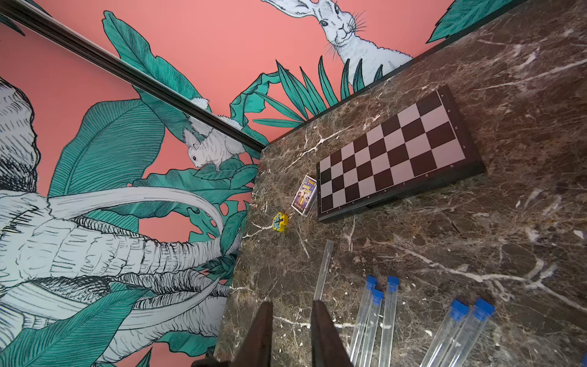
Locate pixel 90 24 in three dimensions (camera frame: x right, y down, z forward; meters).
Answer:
(-0.522, -0.399, 0.534)

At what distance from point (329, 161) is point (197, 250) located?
1.753 feet

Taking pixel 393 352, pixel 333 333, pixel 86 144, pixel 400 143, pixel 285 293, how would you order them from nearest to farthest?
pixel 333 333 → pixel 393 352 → pixel 400 143 → pixel 285 293 → pixel 86 144

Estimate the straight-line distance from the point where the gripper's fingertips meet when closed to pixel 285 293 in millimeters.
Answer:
441

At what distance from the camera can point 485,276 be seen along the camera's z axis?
24.5cm

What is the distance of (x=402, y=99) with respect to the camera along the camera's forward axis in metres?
0.411

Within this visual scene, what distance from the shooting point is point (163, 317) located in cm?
61.7

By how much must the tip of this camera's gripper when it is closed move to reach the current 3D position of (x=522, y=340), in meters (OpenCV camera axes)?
(0.238, 0.095, 0.115)

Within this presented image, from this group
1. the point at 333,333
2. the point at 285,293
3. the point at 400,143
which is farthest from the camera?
the point at 285,293

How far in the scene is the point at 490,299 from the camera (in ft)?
0.778

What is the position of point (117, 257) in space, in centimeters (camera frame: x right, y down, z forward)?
(-48.1, 17.7, 57.1)

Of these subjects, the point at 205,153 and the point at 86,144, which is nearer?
the point at 86,144

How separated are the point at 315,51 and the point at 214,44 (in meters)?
0.255

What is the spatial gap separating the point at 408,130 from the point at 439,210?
0.433 feet

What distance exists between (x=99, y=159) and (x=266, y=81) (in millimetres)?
513

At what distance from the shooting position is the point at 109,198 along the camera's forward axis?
577 millimetres

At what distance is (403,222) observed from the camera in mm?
338

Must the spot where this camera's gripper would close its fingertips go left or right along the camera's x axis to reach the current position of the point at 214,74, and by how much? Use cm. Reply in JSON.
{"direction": "left", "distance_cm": 22.3}

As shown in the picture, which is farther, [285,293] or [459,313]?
[285,293]

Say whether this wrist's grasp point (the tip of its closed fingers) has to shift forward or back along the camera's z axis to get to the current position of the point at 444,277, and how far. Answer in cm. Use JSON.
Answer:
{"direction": "forward", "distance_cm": 18.0}

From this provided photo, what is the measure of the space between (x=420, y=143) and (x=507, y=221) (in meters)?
0.143

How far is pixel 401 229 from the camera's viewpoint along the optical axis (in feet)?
1.102

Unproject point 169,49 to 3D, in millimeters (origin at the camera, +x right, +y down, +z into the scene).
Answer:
(-327, -351, 556)

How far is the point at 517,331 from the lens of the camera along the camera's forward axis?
0.214 m

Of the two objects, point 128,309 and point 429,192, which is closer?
point 429,192

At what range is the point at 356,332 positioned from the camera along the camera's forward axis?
0.333 metres

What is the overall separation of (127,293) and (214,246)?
260mm
